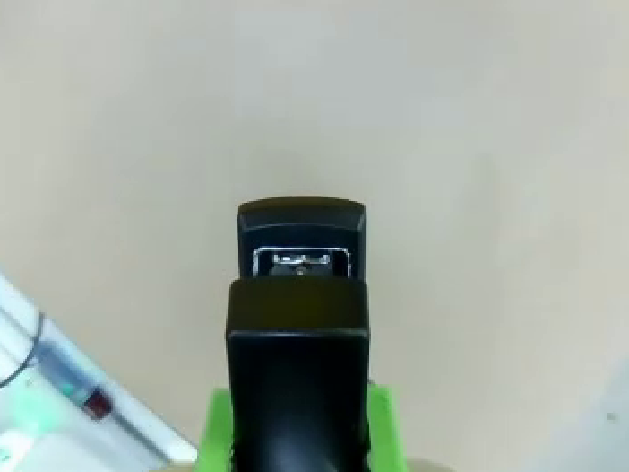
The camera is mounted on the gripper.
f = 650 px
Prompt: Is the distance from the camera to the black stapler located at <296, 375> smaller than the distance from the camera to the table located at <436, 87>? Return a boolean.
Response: True

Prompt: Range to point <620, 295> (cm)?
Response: About 44.3 centimeters

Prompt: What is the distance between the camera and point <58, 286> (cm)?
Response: About 41.8 centimeters

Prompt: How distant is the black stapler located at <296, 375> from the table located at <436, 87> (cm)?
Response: About 32.5 centimeters

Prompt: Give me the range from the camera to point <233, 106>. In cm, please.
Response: About 40.1 centimeters

